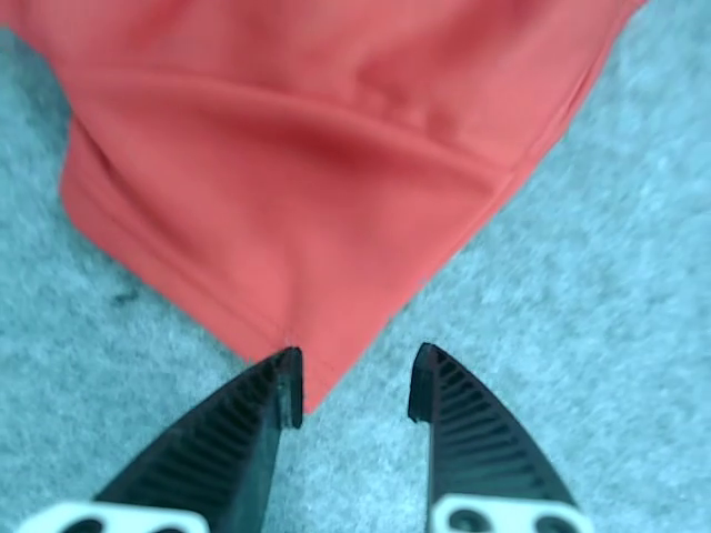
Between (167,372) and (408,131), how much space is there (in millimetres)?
113

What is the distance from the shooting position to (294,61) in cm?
16.1

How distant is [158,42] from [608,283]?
6.66 inches

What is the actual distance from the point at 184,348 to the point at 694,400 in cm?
18.4

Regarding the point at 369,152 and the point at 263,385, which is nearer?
the point at 263,385

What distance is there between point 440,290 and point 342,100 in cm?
7.2

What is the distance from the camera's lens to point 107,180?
0.503 ft

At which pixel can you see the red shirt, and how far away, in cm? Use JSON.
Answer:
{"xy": [290, 222], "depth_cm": 15.5}

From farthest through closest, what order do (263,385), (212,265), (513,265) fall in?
(513,265) → (212,265) → (263,385)

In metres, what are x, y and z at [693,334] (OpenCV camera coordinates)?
(0.124, 0.027, 0.181)

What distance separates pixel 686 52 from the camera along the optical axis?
170 mm

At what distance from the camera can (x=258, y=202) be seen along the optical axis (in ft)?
0.507

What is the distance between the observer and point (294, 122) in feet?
0.515

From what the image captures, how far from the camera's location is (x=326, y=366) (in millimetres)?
165

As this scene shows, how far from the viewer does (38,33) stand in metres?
0.156

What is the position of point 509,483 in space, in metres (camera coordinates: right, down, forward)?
(0.026, 0.036, 0.082)

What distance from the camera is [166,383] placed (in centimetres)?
17.2

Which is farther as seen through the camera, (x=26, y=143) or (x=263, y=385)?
(x=26, y=143)
